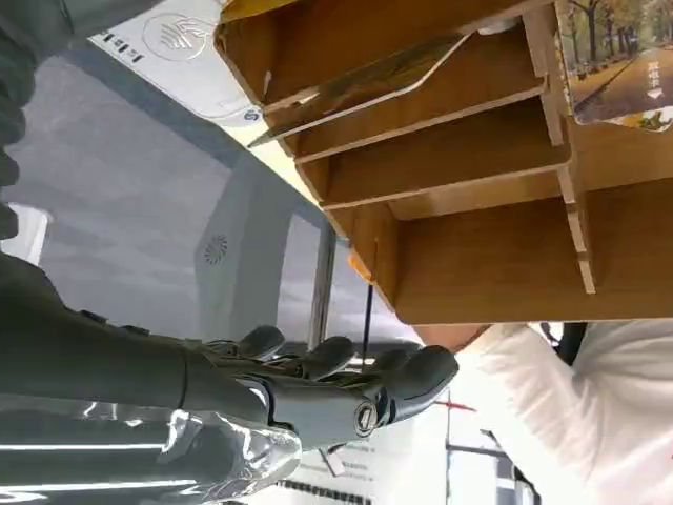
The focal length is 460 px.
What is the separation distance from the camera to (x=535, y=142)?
169mm

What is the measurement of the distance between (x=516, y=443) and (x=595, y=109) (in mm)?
530

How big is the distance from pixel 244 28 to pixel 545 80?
0.11 meters

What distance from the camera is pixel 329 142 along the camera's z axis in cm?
19.1

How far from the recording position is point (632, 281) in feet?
0.68

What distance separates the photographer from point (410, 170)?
197 mm

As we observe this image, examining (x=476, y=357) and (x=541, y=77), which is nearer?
(x=541, y=77)

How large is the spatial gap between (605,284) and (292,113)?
16.0 centimetres

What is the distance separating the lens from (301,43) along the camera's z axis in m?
0.18

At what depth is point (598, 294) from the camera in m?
0.21

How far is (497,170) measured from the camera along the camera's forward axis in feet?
0.57

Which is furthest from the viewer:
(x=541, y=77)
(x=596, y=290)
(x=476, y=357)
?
(x=476, y=357)

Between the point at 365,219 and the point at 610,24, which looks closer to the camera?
the point at 610,24

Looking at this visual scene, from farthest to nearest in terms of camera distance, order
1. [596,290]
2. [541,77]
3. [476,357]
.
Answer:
[476,357]
[596,290]
[541,77]

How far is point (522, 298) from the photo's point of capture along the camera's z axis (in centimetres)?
22.9

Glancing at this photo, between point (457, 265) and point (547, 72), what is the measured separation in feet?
0.41

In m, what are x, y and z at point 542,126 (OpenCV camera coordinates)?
(0.076, -0.046, 0.170)

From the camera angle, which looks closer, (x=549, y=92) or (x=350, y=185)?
(x=549, y=92)

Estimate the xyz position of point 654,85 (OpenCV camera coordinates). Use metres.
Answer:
(0.123, -0.064, 0.179)

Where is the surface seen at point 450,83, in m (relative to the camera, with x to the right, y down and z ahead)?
(0.041, -0.061, 0.166)

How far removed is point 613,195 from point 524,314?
7.3cm

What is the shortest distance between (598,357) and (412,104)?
626 mm

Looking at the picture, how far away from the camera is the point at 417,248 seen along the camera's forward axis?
0.27 metres
